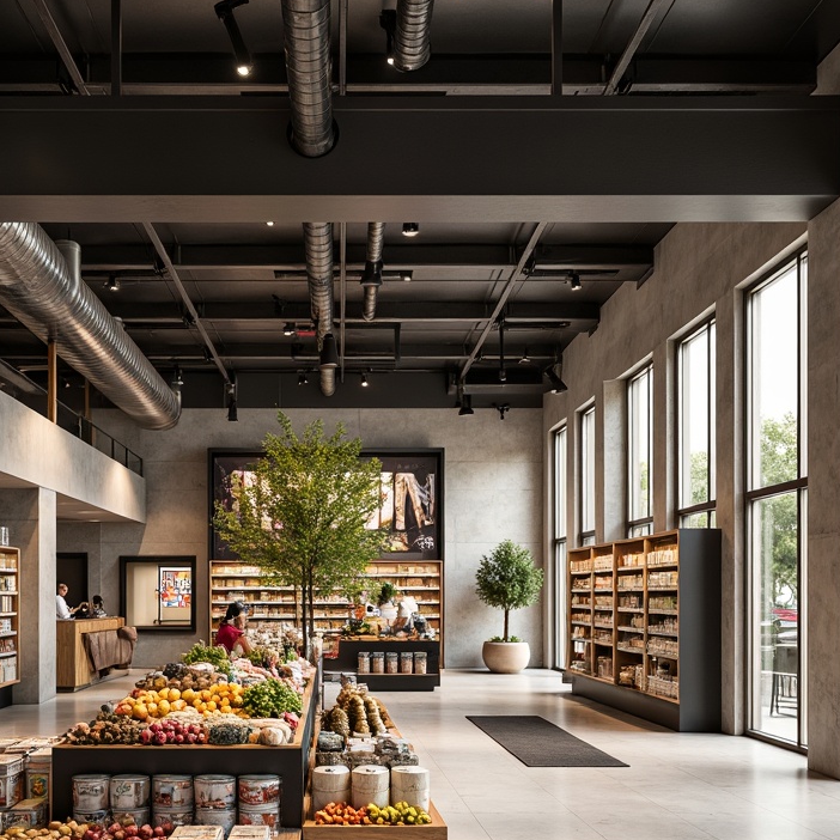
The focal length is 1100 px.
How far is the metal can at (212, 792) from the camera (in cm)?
575.4
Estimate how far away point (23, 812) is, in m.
5.80
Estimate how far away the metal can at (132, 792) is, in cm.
576.6
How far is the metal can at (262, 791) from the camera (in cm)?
578.5
